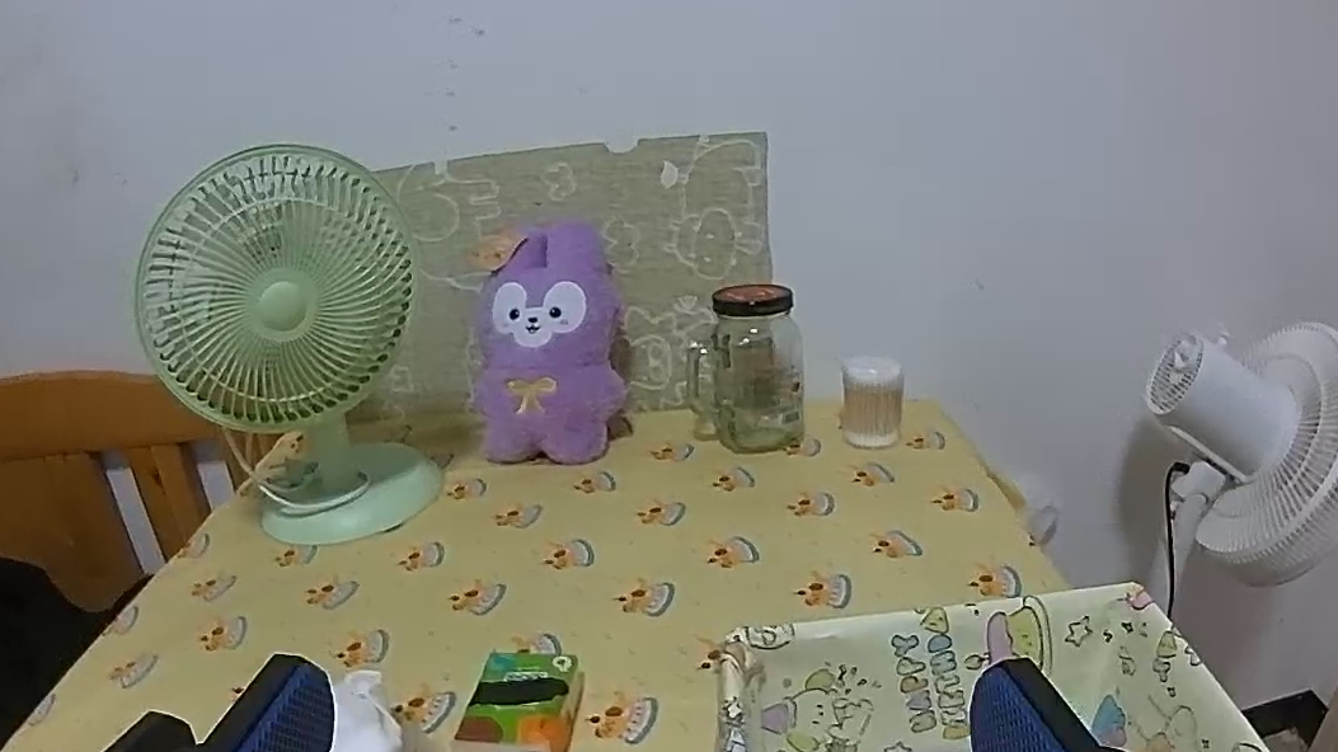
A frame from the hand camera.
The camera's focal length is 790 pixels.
Of the purple plush and the green desk fan, the shallower in depth is the green desk fan.
The estimated width of the purple plush is 12 cm.
The Euclidean distance from the purple plush seen at (545, 390) to the green desk fan seen at (277, 269) measures 27 cm.
Along its longest axis, the purple plush measures 22 cm.
